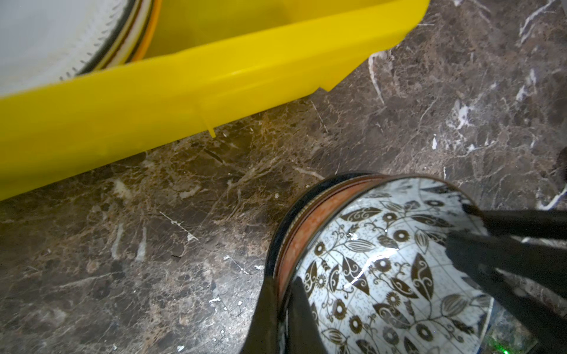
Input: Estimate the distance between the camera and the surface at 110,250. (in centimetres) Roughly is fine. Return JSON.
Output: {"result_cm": 14}
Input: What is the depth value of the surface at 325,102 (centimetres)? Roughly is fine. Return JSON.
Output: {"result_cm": 18}
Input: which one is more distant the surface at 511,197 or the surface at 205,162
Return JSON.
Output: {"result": "surface at 511,197"}
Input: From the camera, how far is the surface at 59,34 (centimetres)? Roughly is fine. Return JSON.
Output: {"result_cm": 11}
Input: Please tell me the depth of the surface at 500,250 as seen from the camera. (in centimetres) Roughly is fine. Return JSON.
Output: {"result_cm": 8}
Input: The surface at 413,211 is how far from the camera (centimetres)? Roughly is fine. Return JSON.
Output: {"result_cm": 12}
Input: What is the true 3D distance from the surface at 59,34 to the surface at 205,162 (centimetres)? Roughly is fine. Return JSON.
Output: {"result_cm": 10}
